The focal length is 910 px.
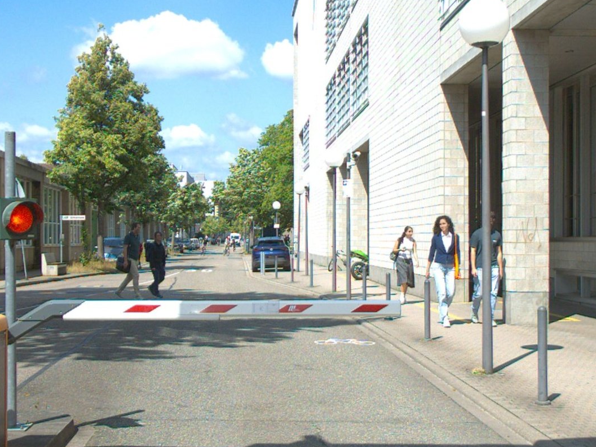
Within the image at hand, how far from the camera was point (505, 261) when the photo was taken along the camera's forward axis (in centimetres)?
1573

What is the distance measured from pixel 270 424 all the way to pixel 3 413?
2508 millimetres

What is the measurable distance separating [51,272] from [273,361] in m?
27.8

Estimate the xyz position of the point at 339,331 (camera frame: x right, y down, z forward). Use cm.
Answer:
(67, 170, 1502)

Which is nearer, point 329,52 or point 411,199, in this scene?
point 411,199

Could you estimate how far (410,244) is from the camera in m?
20.8

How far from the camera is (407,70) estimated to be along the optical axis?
25.0 metres

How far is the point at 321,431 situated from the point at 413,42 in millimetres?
18266

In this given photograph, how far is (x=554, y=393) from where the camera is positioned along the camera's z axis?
875 centimetres

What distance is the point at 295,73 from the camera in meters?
74.9

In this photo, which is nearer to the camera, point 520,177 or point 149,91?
point 520,177

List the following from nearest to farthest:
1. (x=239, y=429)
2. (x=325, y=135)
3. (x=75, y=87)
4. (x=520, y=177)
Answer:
(x=239, y=429)
(x=520, y=177)
(x=75, y=87)
(x=325, y=135)

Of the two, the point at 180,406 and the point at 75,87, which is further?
the point at 75,87

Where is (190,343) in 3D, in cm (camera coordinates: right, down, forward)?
(-152, 163, 1289)

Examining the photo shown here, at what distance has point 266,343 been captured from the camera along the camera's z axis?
42.6ft

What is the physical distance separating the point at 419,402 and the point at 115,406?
2822 millimetres

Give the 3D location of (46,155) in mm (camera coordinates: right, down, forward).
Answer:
(-11035, -2837, 39624)

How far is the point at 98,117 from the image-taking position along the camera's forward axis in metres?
44.4

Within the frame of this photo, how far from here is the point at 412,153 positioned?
24.4 m

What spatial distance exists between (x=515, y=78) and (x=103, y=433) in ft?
35.0

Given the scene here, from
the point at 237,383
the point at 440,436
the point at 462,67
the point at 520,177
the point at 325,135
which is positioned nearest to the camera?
the point at 440,436

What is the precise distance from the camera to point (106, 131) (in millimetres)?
44463

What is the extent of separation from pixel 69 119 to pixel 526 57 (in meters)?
29.4
